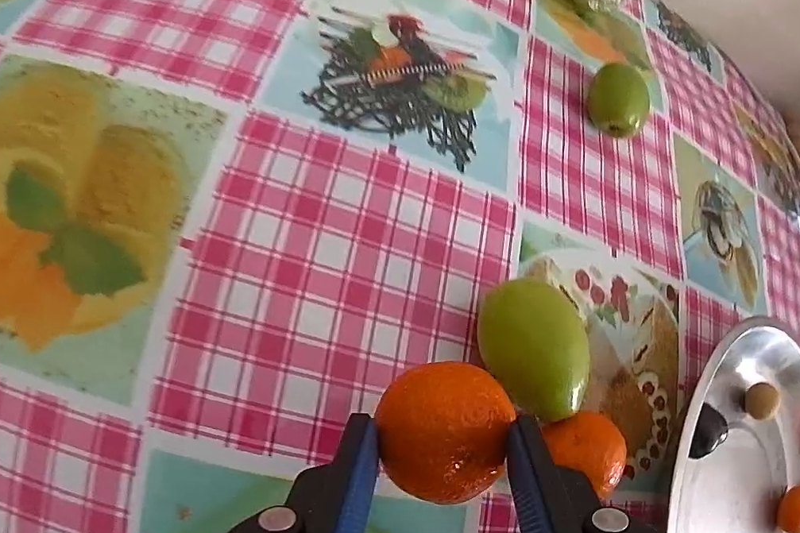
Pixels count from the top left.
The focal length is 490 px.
<question>I'd like the distance from the camera to the green fruit at column 531, row 336. Tell me briefly.</question>
<answer>Looks like 163 millimeters.</answer>
<question>Looking at the green fruit at column 531, row 336, how wide is it? Tell me briefly.</question>
<answer>Roughly 39 millimeters.</answer>
<question>How far back from the lens is the mandarin at column 443, row 419? Tell me briefly.</question>
<answer>Maybe 115 millimeters.</answer>
